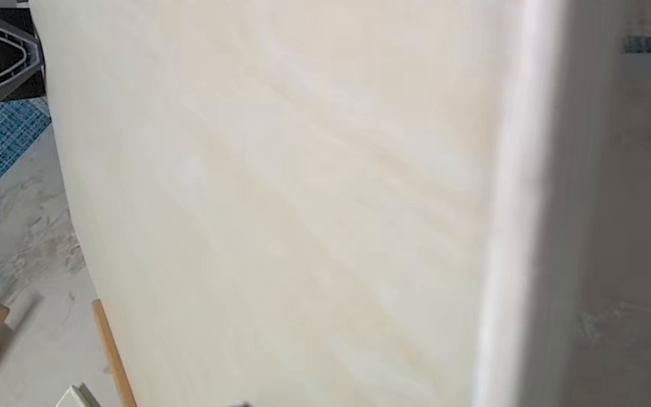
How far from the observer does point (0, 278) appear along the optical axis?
66.8cm

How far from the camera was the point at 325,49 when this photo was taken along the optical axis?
4.9cm

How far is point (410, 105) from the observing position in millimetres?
44

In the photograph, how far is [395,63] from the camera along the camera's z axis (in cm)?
4.3

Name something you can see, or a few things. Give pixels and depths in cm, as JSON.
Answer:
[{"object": "board", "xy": [297, 86], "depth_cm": 5.4}]

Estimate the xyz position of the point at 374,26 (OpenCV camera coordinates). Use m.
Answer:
(0.004, -0.015, 0.044)

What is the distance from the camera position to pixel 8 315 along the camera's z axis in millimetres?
605

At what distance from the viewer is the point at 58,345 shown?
1.706ft

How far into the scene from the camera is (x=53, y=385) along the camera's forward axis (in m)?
0.491

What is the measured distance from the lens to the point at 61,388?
0.482 metres
